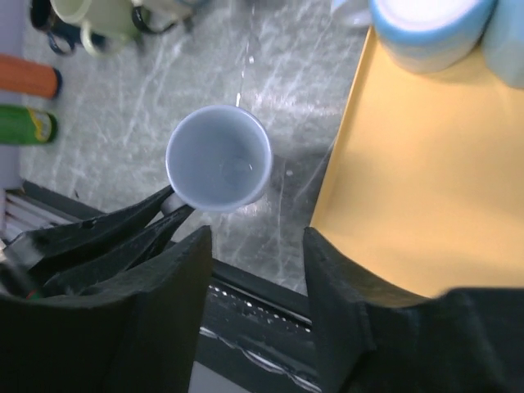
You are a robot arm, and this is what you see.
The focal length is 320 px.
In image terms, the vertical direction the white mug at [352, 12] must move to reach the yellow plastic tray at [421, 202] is down.
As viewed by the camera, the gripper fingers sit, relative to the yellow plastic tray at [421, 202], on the left.
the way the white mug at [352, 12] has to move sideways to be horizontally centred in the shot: left.
